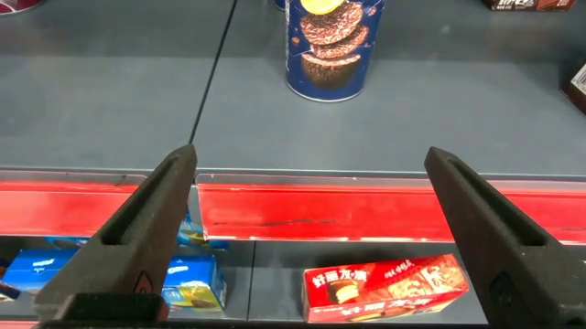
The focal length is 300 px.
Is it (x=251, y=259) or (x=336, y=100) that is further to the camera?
(x=251, y=259)

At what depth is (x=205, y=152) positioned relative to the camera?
0.201 meters

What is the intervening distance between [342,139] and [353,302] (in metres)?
0.301

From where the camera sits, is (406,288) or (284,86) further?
(406,288)

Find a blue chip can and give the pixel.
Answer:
(332, 45)

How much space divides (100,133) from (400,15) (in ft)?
1.010

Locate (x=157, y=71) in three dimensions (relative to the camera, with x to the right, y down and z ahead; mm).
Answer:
(-117, -80, 259)

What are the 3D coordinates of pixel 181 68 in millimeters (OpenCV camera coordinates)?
(-97, -85, 263)

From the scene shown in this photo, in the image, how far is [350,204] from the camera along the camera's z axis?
19.1cm

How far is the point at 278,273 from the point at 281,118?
41.0 cm

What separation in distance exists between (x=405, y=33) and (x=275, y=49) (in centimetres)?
13.2

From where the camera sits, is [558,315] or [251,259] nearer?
[558,315]

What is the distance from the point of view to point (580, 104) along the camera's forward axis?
0.722 ft

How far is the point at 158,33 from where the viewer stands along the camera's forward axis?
11.71 inches

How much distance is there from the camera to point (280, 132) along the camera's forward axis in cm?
21.2

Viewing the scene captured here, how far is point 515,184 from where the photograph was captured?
0.183m

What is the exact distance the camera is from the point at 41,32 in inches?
11.83

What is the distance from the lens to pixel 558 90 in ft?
0.773
